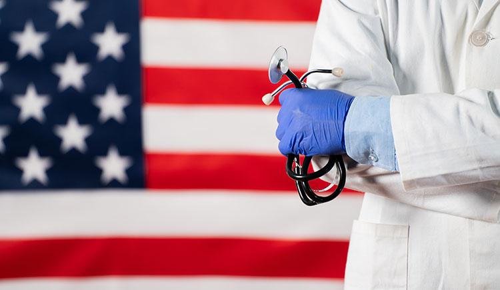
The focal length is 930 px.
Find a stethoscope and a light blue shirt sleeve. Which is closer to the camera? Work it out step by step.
Stethoscope: at (294, 159), depth ≈ 134.7 cm
Light blue shirt sleeve: at (371, 133), depth ≈ 121.8 cm
Depths: 121.8 < 134.7
Answer: light blue shirt sleeve
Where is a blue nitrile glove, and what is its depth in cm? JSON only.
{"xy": [312, 121], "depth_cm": 127.3}
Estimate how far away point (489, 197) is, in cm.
127.3
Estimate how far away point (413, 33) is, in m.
1.356
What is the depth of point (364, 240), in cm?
139.7
